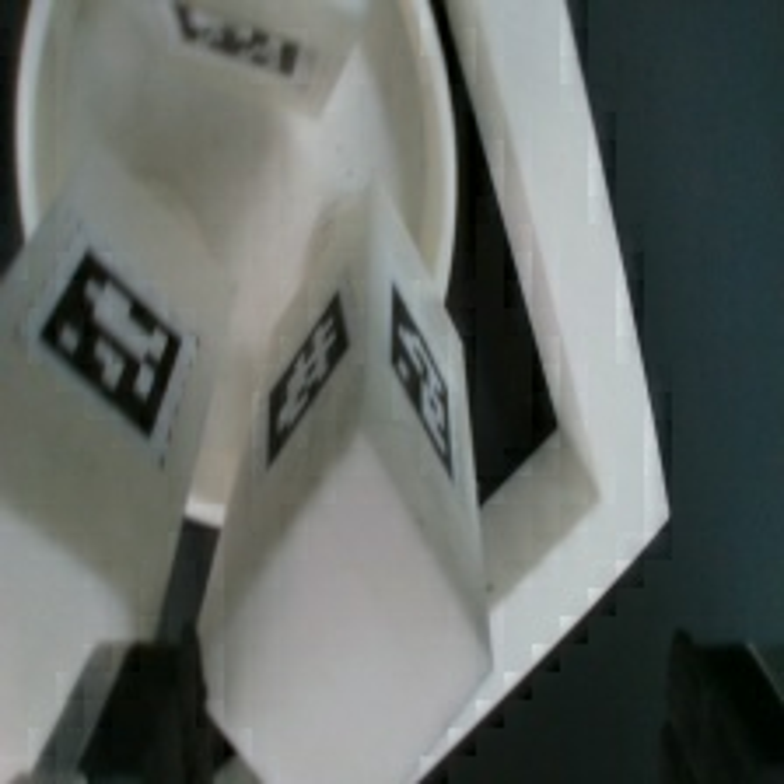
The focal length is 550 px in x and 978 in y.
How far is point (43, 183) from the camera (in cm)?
13.1
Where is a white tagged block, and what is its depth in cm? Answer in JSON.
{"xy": [344, 624], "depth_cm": 8.5}
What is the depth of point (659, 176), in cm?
18.4
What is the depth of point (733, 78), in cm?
18.2
